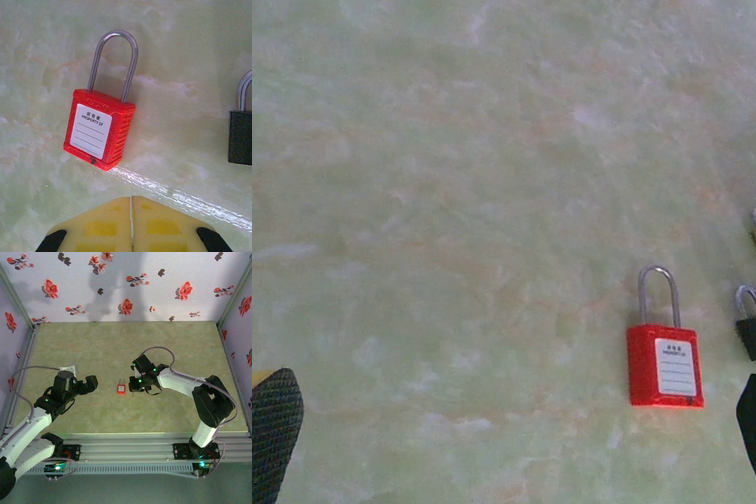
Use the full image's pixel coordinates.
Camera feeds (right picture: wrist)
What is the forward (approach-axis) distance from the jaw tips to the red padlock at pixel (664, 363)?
12.2cm forward.
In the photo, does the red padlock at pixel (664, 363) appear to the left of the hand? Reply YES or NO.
NO
